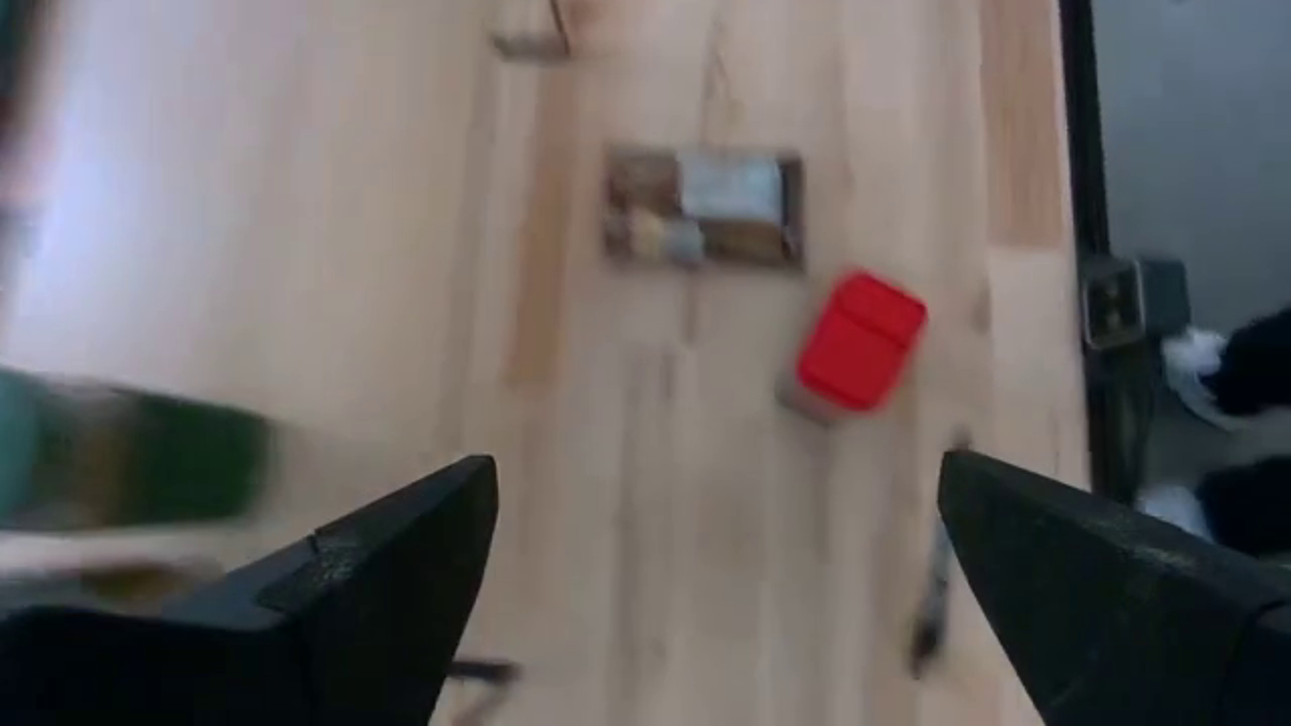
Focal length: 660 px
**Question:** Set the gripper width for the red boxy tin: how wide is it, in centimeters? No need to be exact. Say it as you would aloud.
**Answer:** five centimetres

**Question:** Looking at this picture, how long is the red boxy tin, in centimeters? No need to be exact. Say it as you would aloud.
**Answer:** seven centimetres

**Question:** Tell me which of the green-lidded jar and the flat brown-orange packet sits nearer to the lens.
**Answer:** the green-lidded jar

